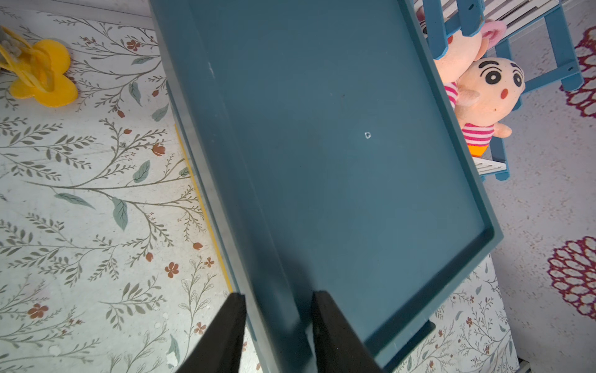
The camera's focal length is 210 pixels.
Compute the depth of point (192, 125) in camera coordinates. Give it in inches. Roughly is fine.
4
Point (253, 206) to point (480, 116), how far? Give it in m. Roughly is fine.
0.47
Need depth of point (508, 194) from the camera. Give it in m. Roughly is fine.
0.52
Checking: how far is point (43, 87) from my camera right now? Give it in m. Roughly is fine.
0.23
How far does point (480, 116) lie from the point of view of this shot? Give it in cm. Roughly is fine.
36
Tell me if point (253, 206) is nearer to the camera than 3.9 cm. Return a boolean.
False
